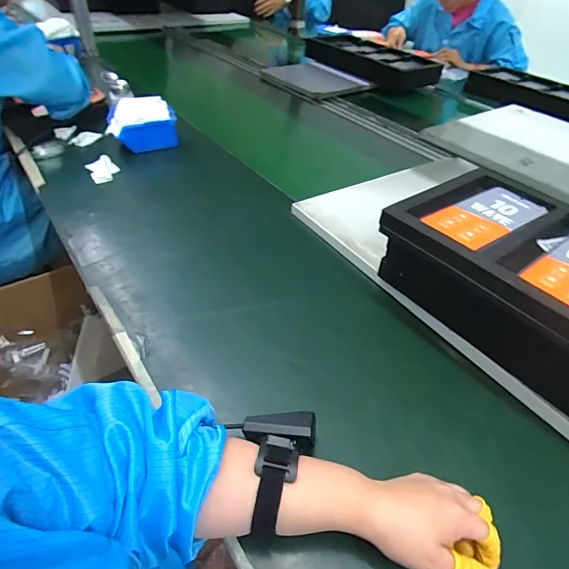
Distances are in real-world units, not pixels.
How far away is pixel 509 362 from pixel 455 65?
1.64 metres

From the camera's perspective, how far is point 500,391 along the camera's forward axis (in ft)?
1.52

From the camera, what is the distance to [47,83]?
811 millimetres

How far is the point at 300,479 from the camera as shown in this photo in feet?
1.08

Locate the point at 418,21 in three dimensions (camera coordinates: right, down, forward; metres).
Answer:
(0.579, -1.137, 1.707)

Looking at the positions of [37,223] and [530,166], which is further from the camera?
[37,223]

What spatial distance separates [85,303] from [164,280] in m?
0.50

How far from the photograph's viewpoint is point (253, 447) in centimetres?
35.5

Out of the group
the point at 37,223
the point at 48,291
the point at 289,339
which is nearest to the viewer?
the point at 289,339

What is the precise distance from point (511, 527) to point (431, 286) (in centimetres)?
26.2

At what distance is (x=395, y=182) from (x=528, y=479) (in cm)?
57.3

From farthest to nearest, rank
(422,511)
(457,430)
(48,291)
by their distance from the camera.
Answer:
(48,291)
(457,430)
(422,511)

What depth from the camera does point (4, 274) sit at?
3.357ft

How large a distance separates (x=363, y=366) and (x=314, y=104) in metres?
0.99

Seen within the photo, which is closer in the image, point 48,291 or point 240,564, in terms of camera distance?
point 240,564

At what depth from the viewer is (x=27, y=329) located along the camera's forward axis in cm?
94.1

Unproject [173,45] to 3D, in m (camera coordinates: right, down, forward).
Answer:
(-0.470, -1.012, 1.673)

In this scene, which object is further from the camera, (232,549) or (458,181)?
(458,181)

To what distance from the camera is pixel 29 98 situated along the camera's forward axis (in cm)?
82.3

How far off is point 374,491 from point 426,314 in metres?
0.26

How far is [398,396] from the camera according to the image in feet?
1.51

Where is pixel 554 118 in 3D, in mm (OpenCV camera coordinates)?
(804, -493, 1175)

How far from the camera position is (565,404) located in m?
0.42
